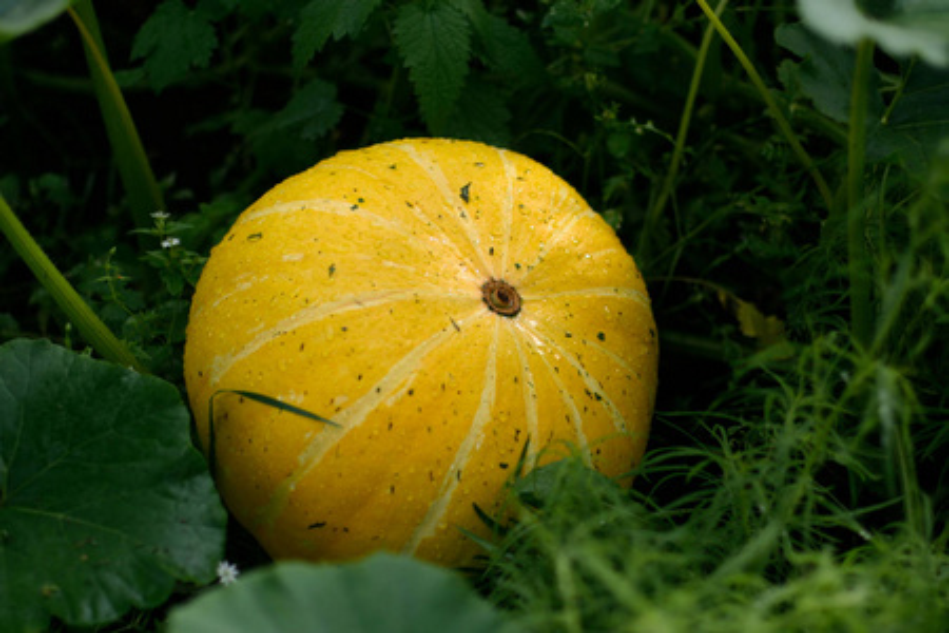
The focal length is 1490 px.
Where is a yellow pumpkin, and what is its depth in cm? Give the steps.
Position in the image: (414, 347)
Endpoints: (199, 427), (633, 266)
Span in the image = sqrt((633 - 199)^2 + (427 - 266)^2) = 463 px
True span ≈ 31.6 cm
Depth = focal length * true span / span in the image = 1490 * 31.6 / 463 = 101.7 cm
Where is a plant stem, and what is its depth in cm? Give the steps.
Position in the image: (859, 201)
Endpoints: (859, 344), (861, 41)
Span in the image = sqrt((861 - 859)^2 + (344 - 41)^2) = 303 px
True span ≈ 19.8 cm
Depth = focal length * true span / span in the image = 1490 * 19.8 / 303 = 97.4 cm
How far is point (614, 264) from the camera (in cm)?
110.4
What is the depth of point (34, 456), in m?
0.96
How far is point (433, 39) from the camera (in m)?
1.11
